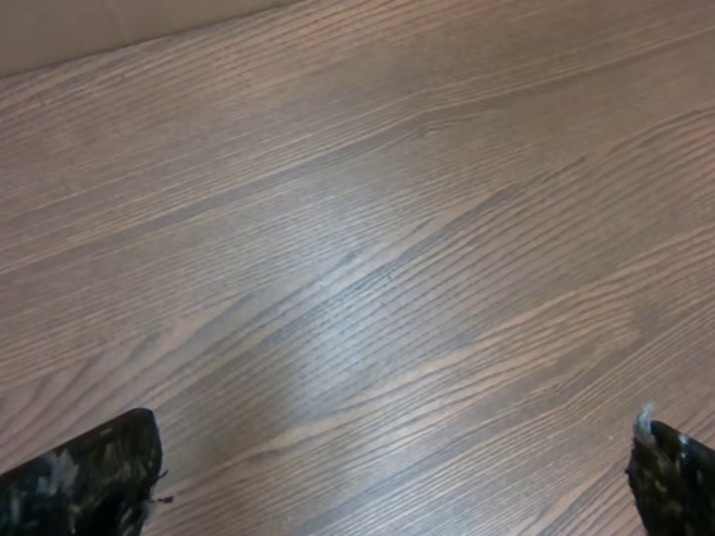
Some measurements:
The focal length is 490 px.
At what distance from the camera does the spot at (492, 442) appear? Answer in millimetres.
I'd estimate 427 mm.
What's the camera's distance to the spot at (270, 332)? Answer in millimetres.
Roughly 426 mm from the viewpoint.
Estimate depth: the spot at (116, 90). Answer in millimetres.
Roughly 453 mm.
